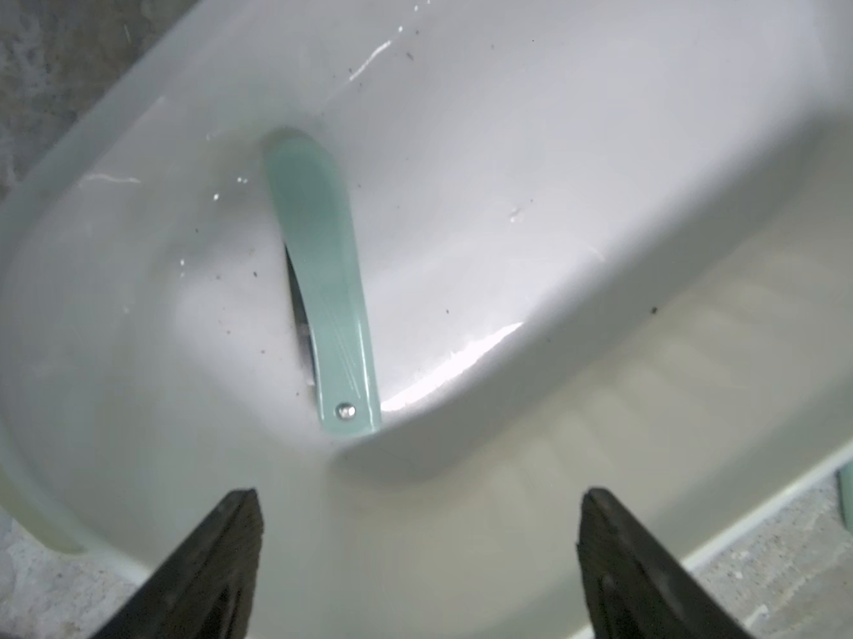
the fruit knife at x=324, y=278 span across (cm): 2.0
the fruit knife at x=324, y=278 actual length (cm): 9.6
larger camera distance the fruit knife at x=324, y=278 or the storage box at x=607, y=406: storage box
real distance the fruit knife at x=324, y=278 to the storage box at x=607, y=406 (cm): 11.9
